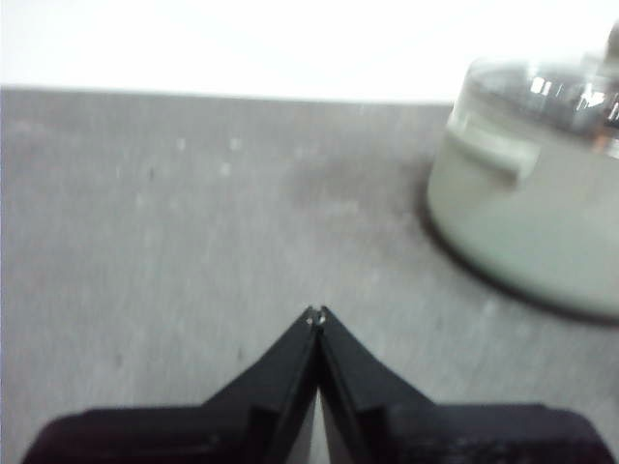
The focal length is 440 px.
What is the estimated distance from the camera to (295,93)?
744 millimetres

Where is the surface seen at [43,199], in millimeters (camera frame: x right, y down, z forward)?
(-250, -30, 403)

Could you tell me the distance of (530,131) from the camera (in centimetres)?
29.7

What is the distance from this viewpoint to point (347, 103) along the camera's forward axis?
0.741m

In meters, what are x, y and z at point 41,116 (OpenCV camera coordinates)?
(-0.351, -0.148, 0.561)

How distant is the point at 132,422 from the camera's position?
0.180ft

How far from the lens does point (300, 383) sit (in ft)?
0.311

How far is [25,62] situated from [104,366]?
0.570 meters

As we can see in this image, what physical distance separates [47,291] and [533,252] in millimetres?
346

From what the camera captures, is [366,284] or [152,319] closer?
[152,319]

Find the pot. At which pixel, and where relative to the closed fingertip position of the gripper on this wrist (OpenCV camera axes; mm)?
[527,207], offset (149, -45, 178)

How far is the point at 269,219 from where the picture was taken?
417mm

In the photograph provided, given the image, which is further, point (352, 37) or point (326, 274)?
point (352, 37)

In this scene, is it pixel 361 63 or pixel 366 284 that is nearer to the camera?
pixel 366 284

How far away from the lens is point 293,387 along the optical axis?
0.284 ft

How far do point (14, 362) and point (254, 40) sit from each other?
0.571 meters

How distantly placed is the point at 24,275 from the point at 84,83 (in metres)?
0.451

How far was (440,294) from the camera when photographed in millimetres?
353
